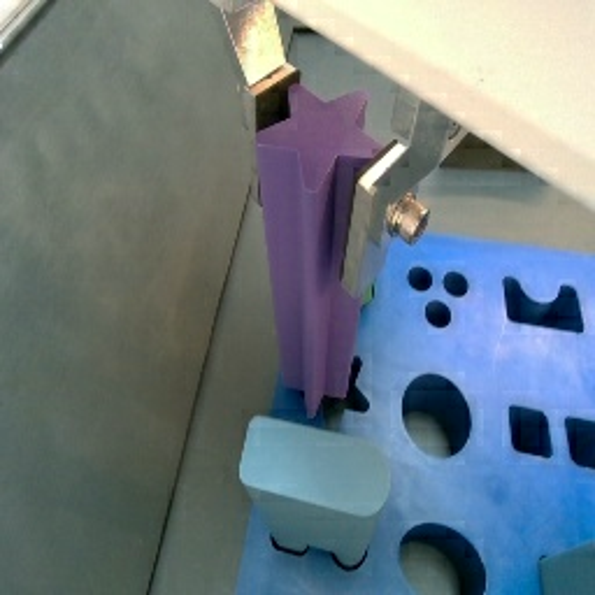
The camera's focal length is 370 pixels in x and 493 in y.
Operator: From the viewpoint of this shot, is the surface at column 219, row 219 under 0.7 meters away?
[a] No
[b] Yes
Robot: b
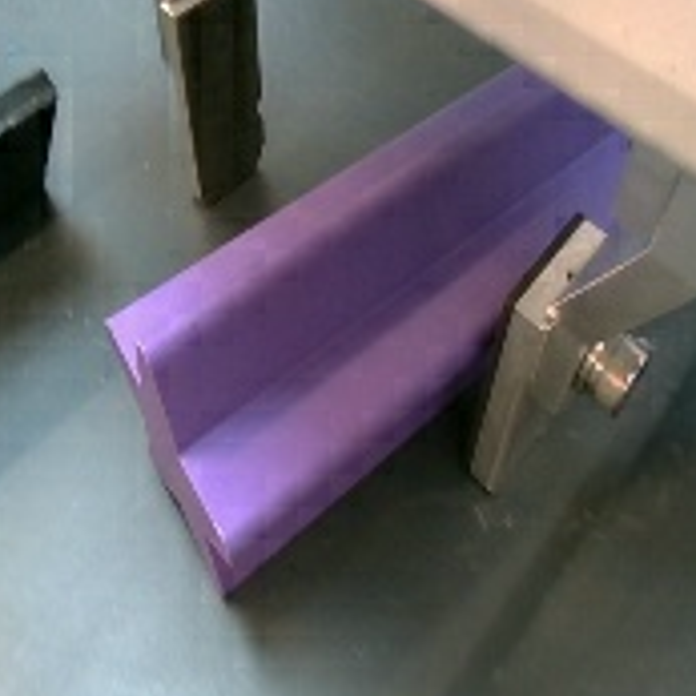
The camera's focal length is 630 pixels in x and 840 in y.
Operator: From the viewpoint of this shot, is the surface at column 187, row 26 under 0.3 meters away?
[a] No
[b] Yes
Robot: b
